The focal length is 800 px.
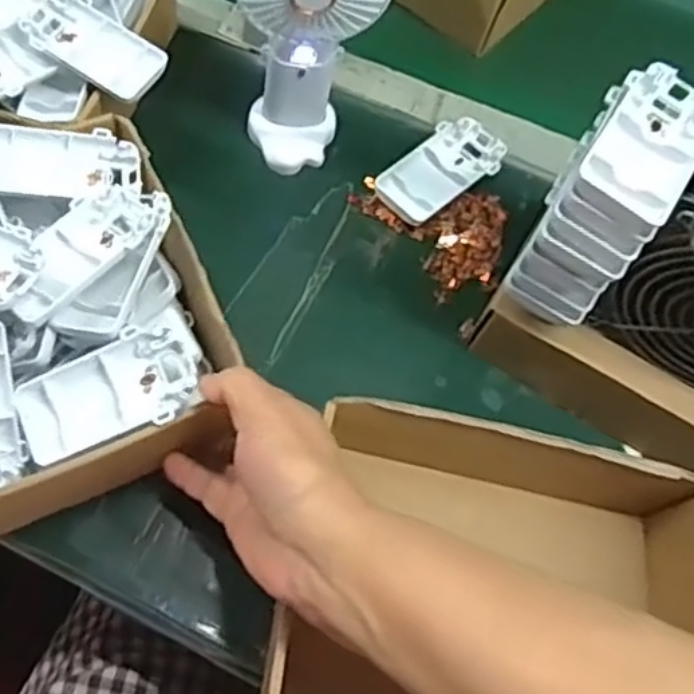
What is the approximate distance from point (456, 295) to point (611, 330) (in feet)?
0.329

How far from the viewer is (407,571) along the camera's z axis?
1.076ft

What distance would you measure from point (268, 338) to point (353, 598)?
0.745 feet

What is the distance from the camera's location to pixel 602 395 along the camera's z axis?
1.690 ft

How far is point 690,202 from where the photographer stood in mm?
409

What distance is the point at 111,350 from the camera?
404 mm

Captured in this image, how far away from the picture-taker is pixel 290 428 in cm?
35.4

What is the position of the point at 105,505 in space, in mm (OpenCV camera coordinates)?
(-144, 94, 456)

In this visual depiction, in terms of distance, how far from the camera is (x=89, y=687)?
1.685ft

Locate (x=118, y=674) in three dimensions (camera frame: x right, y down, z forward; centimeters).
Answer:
(-15.5, 21.9, 52.0)

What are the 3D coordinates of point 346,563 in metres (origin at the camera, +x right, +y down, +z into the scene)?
(-0.003, 0.086, 0.326)

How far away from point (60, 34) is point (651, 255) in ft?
1.237

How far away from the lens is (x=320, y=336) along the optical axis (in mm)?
529

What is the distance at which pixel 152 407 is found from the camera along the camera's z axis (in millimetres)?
404

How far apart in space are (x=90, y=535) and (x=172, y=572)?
53mm

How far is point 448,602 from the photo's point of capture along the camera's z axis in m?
0.325
